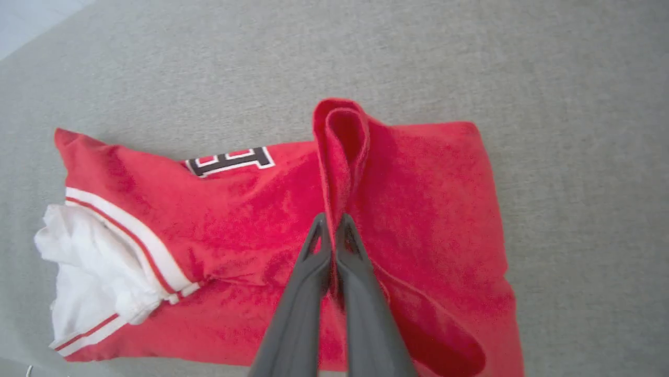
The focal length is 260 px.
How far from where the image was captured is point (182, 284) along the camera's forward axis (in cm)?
16.2

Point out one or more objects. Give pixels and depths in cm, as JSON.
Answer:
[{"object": "garment", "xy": [433, 210], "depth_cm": 13.9}, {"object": "white sleeve", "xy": [89, 273], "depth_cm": 18.6}, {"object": "lettering", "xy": [230, 160], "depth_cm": 17.3}]

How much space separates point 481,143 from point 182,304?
0.698 feet

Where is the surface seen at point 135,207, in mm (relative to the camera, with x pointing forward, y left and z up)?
(184, 144, -15)

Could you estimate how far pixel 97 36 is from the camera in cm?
28.2

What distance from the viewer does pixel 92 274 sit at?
0.18 m

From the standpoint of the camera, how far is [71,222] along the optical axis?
0.613 feet

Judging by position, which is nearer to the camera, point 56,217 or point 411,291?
point 411,291

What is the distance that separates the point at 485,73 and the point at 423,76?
3.5cm

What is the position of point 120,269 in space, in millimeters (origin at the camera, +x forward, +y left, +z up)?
(170, 143, -56)

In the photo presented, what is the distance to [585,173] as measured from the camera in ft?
0.43

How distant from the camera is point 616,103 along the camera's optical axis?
13.2cm

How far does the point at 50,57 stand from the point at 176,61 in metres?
0.26

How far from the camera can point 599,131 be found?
0.433 feet

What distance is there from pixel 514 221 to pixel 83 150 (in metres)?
0.31

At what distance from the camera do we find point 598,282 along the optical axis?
125mm

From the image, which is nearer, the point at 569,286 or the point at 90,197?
the point at 569,286

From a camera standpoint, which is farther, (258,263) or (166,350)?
(166,350)
